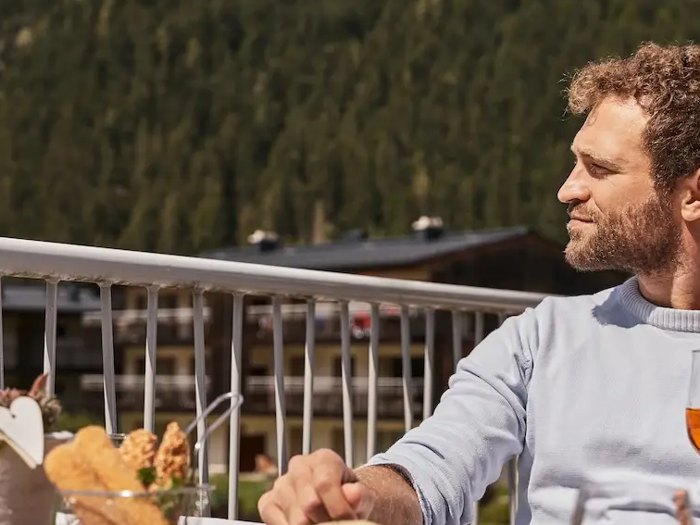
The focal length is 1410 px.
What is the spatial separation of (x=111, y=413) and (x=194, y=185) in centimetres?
6555

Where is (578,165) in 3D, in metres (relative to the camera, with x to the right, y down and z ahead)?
(0.38, -0.16, 2.37)

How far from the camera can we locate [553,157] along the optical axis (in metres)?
58.9

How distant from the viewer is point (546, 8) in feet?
227

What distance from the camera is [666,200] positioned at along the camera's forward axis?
2342 mm

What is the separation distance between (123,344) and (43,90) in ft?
73.5

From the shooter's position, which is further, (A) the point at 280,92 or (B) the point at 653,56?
(A) the point at 280,92

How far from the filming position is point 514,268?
49.5 metres

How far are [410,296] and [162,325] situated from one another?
48.4 m

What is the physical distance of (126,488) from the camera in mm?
1133

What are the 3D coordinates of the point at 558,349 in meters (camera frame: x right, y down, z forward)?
(0.34, 0.14, 2.27)

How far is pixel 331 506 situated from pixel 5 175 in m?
69.7

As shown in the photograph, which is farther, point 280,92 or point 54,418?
point 280,92

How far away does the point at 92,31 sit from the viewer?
78857mm

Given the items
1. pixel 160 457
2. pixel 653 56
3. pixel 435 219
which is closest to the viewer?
pixel 160 457

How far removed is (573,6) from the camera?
68.6 metres

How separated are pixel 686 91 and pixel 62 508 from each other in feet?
4.81

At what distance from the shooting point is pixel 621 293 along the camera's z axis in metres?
2.37

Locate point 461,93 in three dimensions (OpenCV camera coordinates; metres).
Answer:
(5.25, -7.93, 66.36)

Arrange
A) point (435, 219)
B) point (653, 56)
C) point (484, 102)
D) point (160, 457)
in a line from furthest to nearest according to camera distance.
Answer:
1. point (484, 102)
2. point (435, 219)
3. point (653, 56)
4. point (160, 457)

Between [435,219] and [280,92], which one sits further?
[280,92]

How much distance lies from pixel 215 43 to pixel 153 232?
15.5 m

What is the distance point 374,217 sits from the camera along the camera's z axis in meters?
64.2
